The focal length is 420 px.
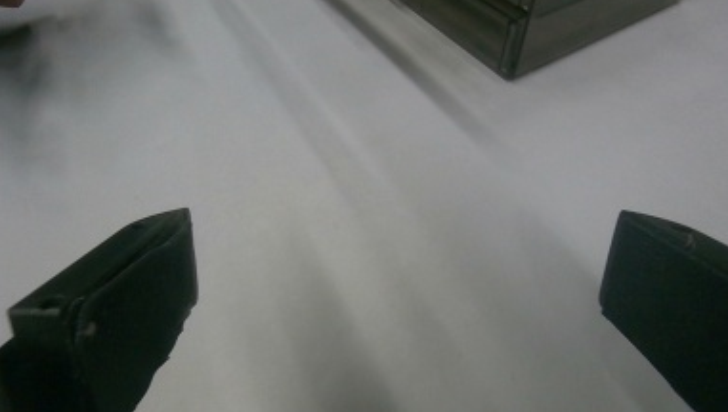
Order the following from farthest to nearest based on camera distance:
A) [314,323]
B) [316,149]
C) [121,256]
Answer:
[316,149] > [314,323] > [121,256]

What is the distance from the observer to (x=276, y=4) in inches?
11.41

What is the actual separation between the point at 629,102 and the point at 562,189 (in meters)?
0.072

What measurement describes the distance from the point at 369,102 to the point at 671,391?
6.85 inches

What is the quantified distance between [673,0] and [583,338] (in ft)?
0.738

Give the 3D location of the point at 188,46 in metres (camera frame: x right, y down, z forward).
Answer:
(-0.115, -0.104, 0.267)

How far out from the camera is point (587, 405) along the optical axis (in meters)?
0.133

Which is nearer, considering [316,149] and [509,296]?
[509,296]

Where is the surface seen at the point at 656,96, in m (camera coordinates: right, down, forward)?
(0.148, -0.056, 0.212)

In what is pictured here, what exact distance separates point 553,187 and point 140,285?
16.8cm

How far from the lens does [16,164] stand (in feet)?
0.700

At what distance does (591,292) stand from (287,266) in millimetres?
116

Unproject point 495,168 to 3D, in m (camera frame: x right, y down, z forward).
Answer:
(0.060, -0.017, 0.191)

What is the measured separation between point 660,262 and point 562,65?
0.185m

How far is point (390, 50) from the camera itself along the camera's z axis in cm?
24.9

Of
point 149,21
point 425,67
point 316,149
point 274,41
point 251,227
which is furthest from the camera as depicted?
point 149,21

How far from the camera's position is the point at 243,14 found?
0.934 ft

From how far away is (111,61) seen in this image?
0.263m

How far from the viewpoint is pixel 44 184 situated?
20.4 centimetres

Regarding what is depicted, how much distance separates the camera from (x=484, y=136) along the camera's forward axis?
0.204m

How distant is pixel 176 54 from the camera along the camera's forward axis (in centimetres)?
26.3

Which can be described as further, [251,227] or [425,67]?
[425,67]

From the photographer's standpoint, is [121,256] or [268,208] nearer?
[121,256]
